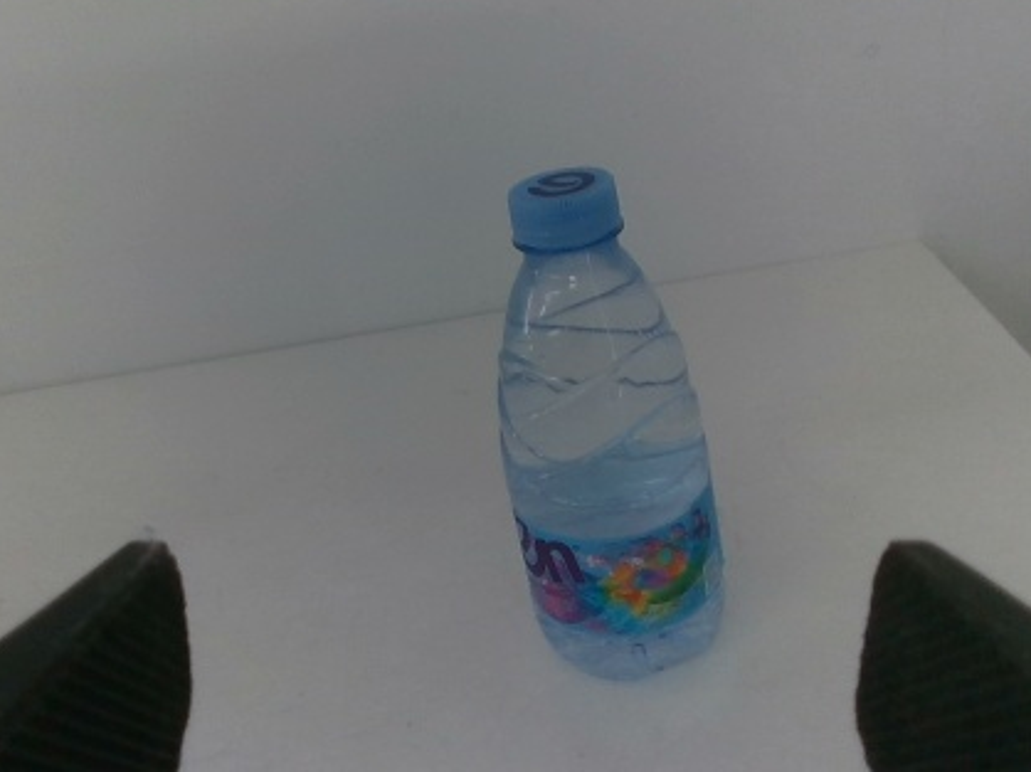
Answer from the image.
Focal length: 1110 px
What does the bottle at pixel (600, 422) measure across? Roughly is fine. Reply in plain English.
I'd estimate 6 centimetres.
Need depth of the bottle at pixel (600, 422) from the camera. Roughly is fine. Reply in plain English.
The depth is 33 centimetres.
